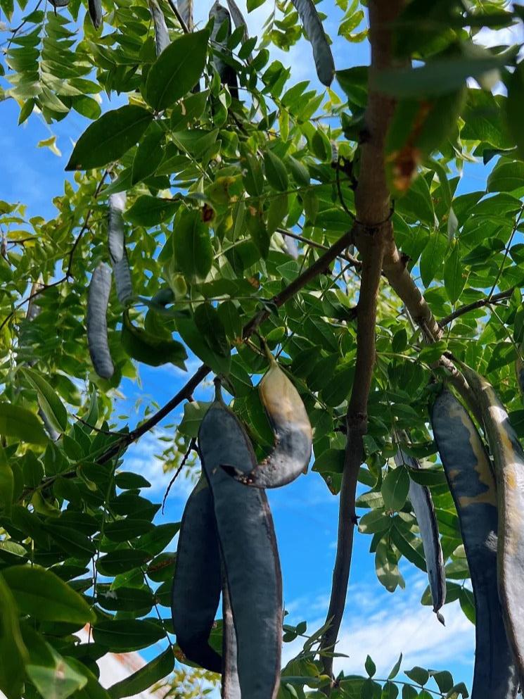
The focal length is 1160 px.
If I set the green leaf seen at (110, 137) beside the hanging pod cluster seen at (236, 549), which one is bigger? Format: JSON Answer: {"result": "hanging pod cluster"}
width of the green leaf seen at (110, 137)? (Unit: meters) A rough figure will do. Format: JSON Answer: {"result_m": 0.02}
